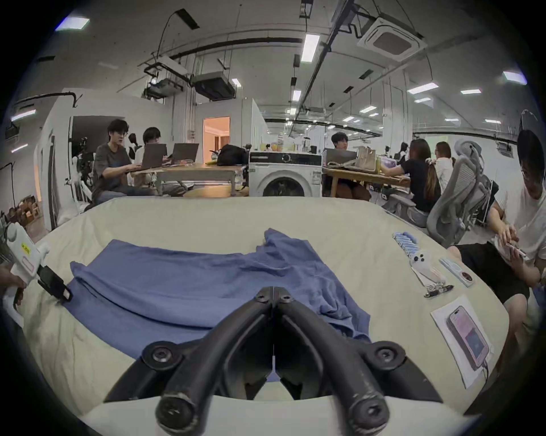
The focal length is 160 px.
At what distance from the camera does pixel <162, 167> appear in metres? No need to be exact.
=> About 1.18 meters.
At what distance from the camera does pixel <371, 175> appear in metres? No need to be exact.
=> About 1.17 meters.
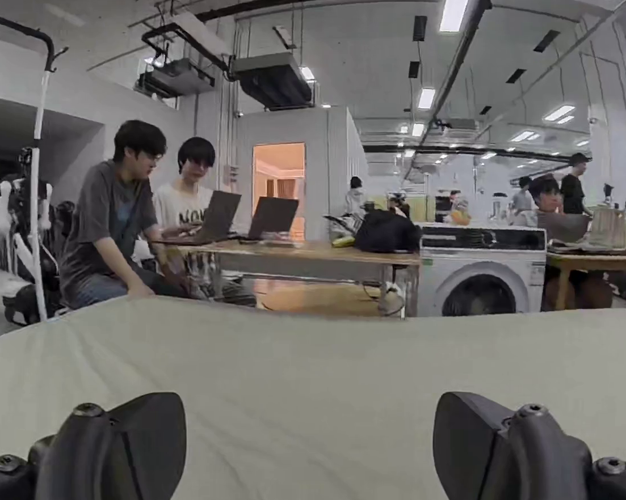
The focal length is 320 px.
At what distance from the camera does pixel <64, 100> appear in metres? No need to be exact.
=> About 3.32 meters.
At what distance from the camera does pixel <227, 424> appear in metres? No need to be exact.
=> About 0.41 meters.
